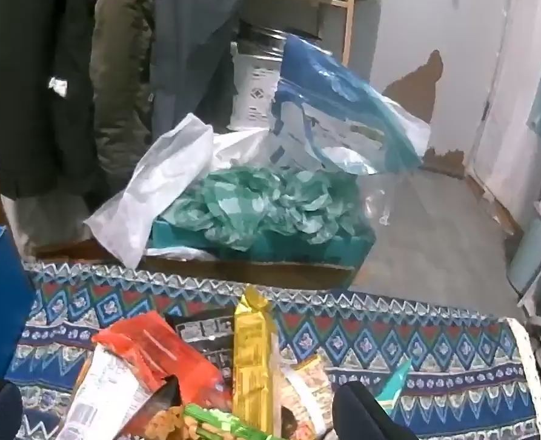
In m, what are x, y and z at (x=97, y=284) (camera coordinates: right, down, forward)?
(-0.192, 0.070, 0.382)

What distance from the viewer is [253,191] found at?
21.06 inches

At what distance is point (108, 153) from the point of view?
1.762 feet

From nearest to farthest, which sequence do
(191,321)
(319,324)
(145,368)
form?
(145,368) < (191,321) < (319,324)

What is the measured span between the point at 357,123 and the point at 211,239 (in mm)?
255

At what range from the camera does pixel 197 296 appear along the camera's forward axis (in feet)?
1.314

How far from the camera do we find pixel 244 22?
0.737m

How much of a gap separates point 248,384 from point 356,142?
13.76 inches

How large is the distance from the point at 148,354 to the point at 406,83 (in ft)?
5.283

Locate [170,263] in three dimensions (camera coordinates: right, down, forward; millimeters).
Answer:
(-148, 64, 537)

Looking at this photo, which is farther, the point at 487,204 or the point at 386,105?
the point at 487,204

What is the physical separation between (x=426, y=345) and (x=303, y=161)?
31.3 cm

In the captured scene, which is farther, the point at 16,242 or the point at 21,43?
the point at 16,242

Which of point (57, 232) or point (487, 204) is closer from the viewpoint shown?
point (57, 232)

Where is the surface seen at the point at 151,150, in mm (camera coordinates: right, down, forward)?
(-171, -107, 528)

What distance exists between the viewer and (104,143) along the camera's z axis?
20.78 inches

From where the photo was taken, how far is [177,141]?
1.791 ft

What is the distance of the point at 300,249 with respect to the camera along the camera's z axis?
56.4cm

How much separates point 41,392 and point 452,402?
0.440m

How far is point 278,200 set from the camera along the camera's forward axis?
53.8 cm

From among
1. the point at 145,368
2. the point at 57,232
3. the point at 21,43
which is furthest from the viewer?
the point at 57,232

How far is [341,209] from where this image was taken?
53.8 centimetres

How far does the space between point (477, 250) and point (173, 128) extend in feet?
4.129
